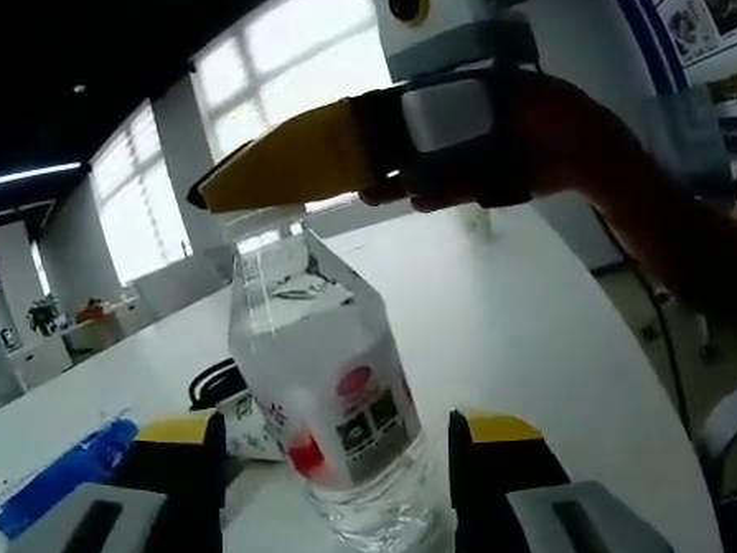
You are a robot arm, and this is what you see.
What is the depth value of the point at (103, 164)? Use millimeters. I'd say 3426 mm.
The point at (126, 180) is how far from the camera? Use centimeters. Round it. Roughly 331 cm from the viewpoint.
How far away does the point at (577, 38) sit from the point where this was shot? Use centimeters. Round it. Looks like 150 cm.
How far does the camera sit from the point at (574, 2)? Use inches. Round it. The depth is 55 in.
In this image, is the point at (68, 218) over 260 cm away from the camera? Yes.
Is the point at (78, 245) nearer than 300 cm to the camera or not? No.
